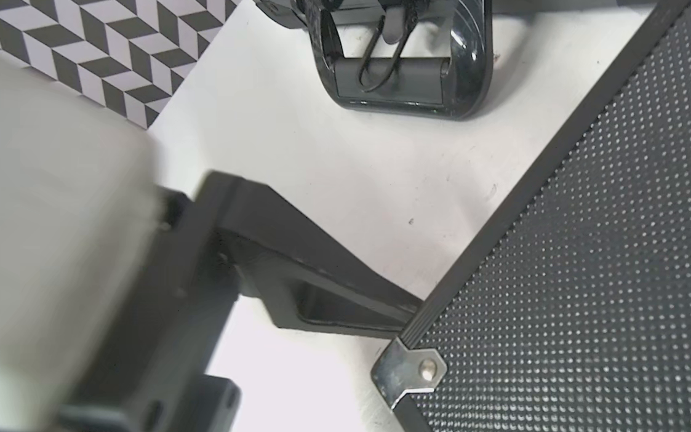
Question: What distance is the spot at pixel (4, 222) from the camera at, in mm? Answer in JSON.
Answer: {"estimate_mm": 77}

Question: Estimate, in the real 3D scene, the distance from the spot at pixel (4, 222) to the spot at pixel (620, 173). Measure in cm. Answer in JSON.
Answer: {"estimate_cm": 12.7}

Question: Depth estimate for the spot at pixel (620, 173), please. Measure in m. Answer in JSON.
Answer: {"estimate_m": 0.102}

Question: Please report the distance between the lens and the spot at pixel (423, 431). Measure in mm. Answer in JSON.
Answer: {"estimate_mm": 112}

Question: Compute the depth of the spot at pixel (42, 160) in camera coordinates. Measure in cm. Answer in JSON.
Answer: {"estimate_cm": 8.1}

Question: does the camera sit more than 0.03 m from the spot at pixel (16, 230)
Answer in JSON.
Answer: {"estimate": true}

